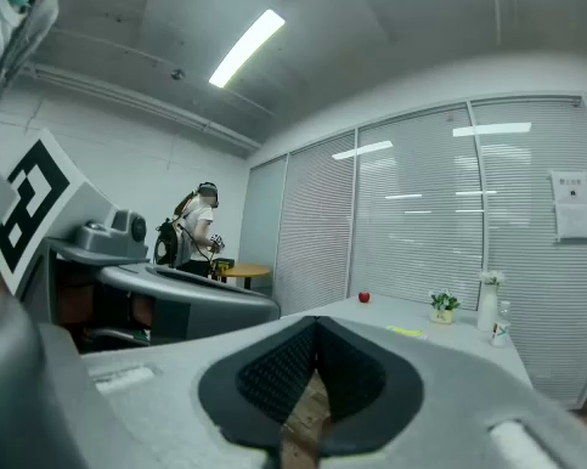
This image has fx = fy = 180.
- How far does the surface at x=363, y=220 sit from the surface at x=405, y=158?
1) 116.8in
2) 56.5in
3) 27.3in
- 3
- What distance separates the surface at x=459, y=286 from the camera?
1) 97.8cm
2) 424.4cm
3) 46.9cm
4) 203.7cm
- 1
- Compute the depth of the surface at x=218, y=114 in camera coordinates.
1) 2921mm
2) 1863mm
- 1
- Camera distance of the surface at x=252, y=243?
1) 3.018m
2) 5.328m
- 1
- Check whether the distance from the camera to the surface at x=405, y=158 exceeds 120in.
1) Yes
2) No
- 2
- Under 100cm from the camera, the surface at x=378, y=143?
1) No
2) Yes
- 1
